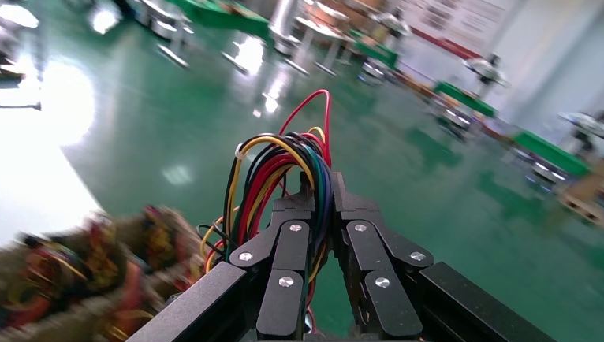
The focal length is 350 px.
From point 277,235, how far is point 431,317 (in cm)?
5.0

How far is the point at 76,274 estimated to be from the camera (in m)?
0.416

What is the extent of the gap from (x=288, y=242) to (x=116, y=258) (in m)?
0.441

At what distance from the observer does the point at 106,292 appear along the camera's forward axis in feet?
1.479

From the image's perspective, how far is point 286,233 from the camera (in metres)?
0.108

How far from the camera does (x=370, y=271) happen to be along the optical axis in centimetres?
9.0

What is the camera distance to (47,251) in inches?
15.60

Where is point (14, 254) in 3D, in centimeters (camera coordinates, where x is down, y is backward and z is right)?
(9.8, -39.1, -33.4)

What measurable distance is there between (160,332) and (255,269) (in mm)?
30

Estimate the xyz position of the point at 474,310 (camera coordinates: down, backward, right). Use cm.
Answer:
(3.2, -7.7, 3.9)

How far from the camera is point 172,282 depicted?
1.500 ft

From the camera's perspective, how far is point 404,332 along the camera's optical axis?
7.1 cm

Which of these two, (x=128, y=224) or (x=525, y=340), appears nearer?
(x=525, y=340)

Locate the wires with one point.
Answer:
(278,155)

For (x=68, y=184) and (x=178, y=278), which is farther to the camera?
(x=68, y=184)

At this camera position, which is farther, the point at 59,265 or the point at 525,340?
the point at 59,265

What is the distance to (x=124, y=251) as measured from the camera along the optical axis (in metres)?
0.465
